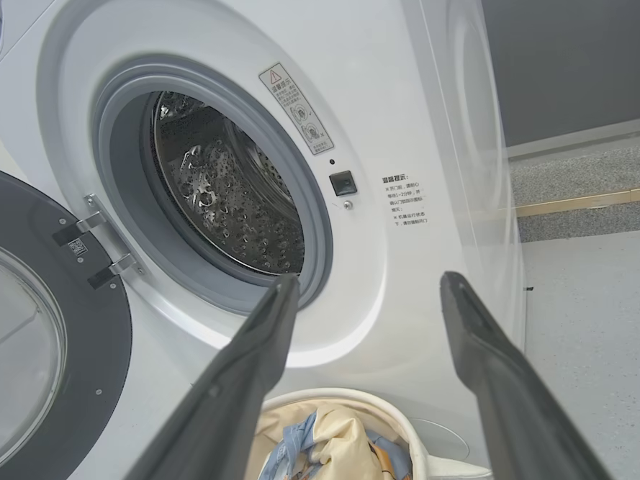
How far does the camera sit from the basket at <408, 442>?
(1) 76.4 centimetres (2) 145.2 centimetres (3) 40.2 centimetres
(3)
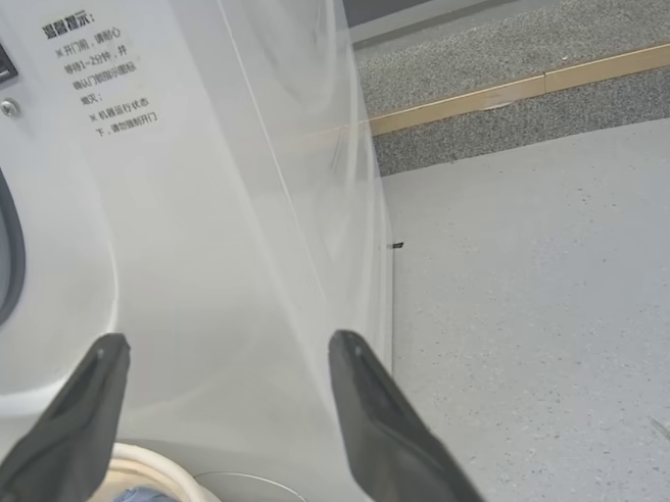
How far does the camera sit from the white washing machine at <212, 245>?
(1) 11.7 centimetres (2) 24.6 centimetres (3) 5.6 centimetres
(2)
